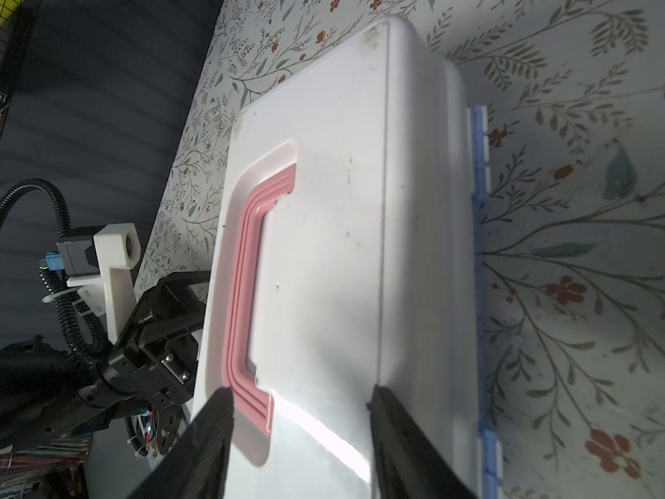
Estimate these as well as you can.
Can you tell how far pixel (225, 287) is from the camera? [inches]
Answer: ~6.9 in
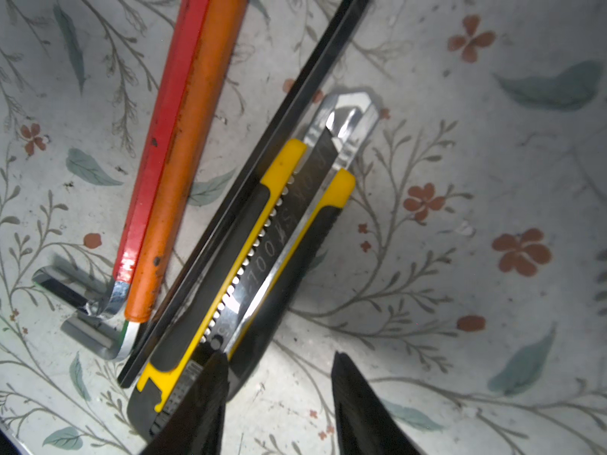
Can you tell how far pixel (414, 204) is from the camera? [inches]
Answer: ~3.8 in
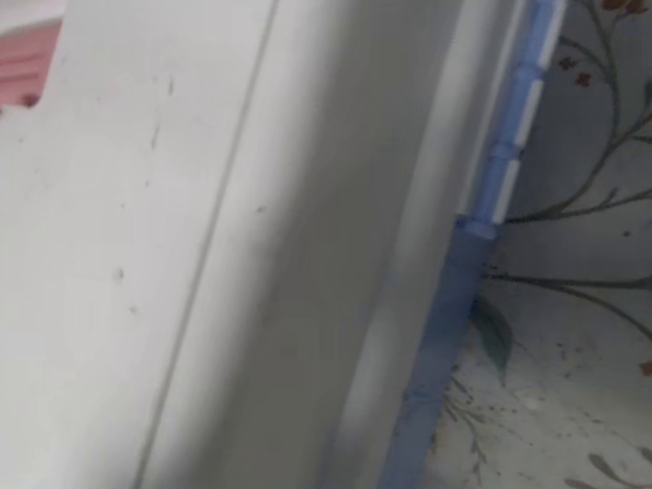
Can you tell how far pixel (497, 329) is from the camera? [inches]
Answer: ~8.0 in
